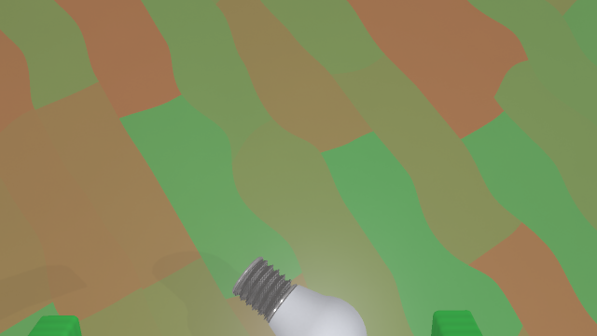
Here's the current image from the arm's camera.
Looking at this photo, what's the depth of the spot at pixel (526, 187)?
a) 98 mm b) 210 mm
b
Looking at this photo, what's the depth of the bulb seen at (294, 305)?
a) 639 mm b) 1239 mm c) 330 mm d) 170 mm
d
Looking at this photo, what's the depth of the spot at pixel (188, 226)?
a) 47 mm b) 203 mm c) 97 mm
b
Looking at this photo, what's the depth of the spot at pixel (188, 101)?
a) 480 mm b) 223 mm
b
Looking at this photo, what's the depth of the spot at pixel (463, 12)?
a) 94 mm b) 150 mm c) 240 mm d) 383 mm
c
Looking at this photo, what's the depth of the spot at pixel (185, 256)?
a) 199 mm b) 25 mm c) 50 mm d) 100 mm
a
the depth at the spot at pixel (416, 253)?
a) 200 mm b) 310 mm
a
